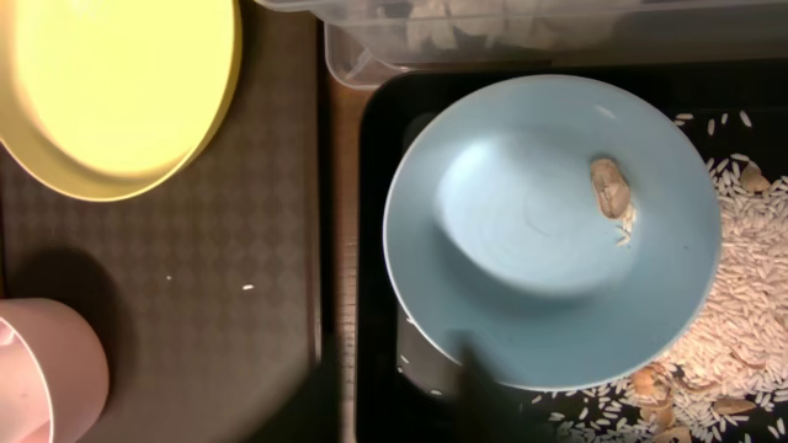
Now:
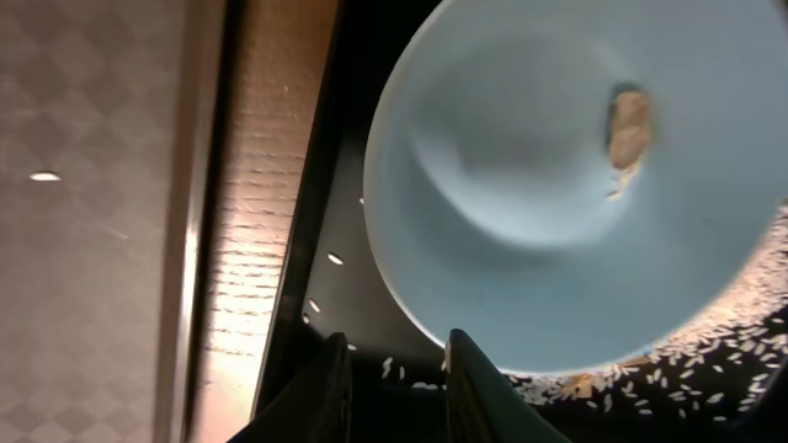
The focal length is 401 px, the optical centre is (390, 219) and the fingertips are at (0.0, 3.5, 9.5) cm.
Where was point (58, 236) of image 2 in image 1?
[255, 321]
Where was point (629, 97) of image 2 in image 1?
[601, 163]
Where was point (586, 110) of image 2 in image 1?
[574, 179]
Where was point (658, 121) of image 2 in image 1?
[631, 176]
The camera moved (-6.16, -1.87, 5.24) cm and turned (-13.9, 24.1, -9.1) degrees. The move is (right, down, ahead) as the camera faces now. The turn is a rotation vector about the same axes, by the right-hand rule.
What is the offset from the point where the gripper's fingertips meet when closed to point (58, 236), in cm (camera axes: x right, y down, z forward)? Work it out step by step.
In image 1: (255, 321)
Lens distortion: small
With the camera's turn undone = (255, 321) rotated by (13.9, -24.1, 9.1) degrees = (17, 191)
Shift in y = 191 − 236 = -45 px
Pixels from centre = 191 − 219 = -28 px
Depth = (focal length × move down − pixels from centre × move ahead) / shift = (401 × (-1.87) − (-28) × 5.24) / (-45) = (-749.87 − (-146.72)) / (-45) = -603.15 / (-45) = 13.4 cm
Right of the camera = (x − centre x) × depth / focal length = (58 − 390) × 13.4 / 401 = -11.1 cm
Down from the camera = (y − centre y) × depth / focal length = (236 − 219) × 13.4 / 401 = 0.6 cm
Offset = (right, down, depth) − fingertips = (-11.1, 0.6, 13.4) − (0.0, 3.5, 9.5) = (-11.1, -2.9, 3.9) cm
Between the fingers? no
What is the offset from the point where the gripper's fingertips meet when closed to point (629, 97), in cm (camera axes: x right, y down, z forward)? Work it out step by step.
In image 1: (601, 163)
Lens distortion: small
With the camera's turn undone = (601, 163) rotated by (13.9, -24.1, 9.1) degrees = (434, 91)
Shift in x = 434 − 629 = -195 px
Pixels from centre = 434 − 390 = 44 px
Depth = (focal length × move right − pixels from centre × move ahead) / shift = (401 × (-6.16) − 44 × 5.24) / (-195) = (-2470.16 − 230.56) / (-195) = -2700.72 / (-195) = 13.8 cm
Right of the camera = (x − centre x) × depth / focal length = (629 − 390) × 13.8 / 401 = 8.2 cm
Down from the camera = (y − centre y) × depth / focal length = (97 − 219) × 13.8 / 401 = -4.2 cm
Offset = (right, down, depth) − fingertips = (8.2, -4.2, 13.8) − (0.0, 3.5, 9.5) = (8.2, -7.7, 4.3) cm
Between the fingers? no
